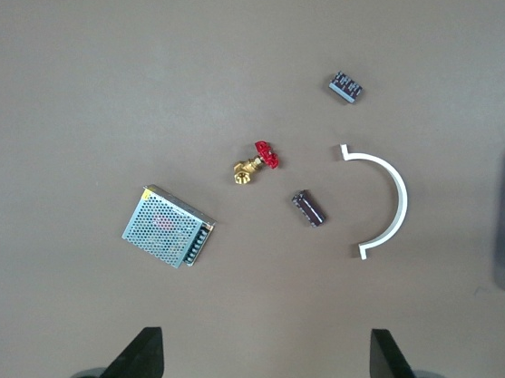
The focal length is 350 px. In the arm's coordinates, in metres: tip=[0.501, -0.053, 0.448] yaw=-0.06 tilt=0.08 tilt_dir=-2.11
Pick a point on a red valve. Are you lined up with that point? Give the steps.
Red valve: at (268, 156)
Going straight down, the gripper lands at: (292, 208)
Gap right in the picture ≈ -0.034 m
Gap up in the picture ≈ 0.090 m
Picture right, in the arm's axes = (cos(yaw), sin(yaw)) = (cos(-0.06), sin(-0.06)) = (0.998, -0.060)
Picture up, in the arm's axes = (-sin(yaw), cos(yaw)) = (0.060, 0.998)
Move = gap right * picture right + gap up * picture up = -0.034 * (0.998, -0.060) + 0.090 * (0.060, 0.998) = (-0.029, 0.092) m
New position = tip + move = (0.501, -0.053) + (-0.029, 0.092) = (0.472, 0.039) m
Length of the move = sqrt((-0.029)^2 + 0.092^2) = 0.096 m
Lined up (within 0.02 m)? 0.096 >= 0.02, so no
